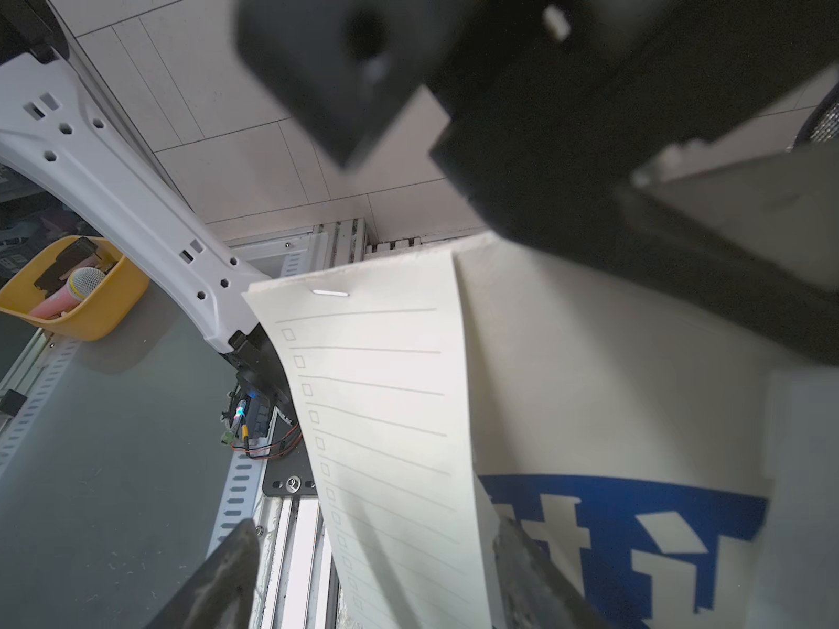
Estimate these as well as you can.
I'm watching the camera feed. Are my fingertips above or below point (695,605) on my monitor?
above
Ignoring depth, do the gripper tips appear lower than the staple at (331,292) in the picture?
yes
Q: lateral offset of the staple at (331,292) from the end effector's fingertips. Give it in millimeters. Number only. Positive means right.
-14
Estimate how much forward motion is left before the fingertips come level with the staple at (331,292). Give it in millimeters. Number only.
40
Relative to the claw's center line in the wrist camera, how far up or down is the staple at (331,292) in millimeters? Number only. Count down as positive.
-50
